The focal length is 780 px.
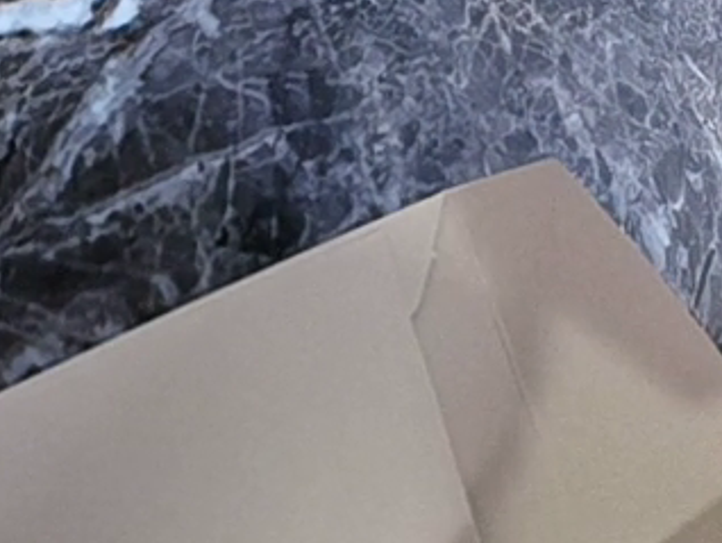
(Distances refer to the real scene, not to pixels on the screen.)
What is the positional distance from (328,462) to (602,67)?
10.1 centimetres

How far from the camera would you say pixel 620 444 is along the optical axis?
119mm

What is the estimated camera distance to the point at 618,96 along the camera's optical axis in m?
0.154

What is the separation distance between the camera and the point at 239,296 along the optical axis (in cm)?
9.9

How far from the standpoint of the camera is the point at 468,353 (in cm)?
11.7

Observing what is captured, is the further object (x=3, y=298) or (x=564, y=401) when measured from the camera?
(x=564, y=401)

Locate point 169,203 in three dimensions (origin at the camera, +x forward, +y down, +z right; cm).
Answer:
(9.7, -0.9, -2.4)

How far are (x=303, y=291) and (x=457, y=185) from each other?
0.115ft

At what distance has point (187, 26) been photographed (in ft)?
0.338

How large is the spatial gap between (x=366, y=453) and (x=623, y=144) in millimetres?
87

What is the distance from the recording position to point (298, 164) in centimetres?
10.8

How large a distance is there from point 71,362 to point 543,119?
94mm

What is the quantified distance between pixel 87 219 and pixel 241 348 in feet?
0.083

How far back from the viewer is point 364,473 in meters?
0.103

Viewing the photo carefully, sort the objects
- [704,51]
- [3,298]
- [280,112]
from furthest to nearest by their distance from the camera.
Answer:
[704,51], [280,112], [3,298]

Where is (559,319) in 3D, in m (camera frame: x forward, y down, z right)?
(0.122, 0.007, 0.032)

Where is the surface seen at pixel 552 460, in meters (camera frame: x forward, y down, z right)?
(0.122, 0.030, 0.032)

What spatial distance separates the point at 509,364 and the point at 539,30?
0.066 meters

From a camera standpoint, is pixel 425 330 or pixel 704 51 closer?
pixel 425 330

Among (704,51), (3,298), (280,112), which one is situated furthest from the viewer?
(704,51)

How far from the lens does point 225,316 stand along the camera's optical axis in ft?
0.319

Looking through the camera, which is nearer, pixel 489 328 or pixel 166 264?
pixel 166 264

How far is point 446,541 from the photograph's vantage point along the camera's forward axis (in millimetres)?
109
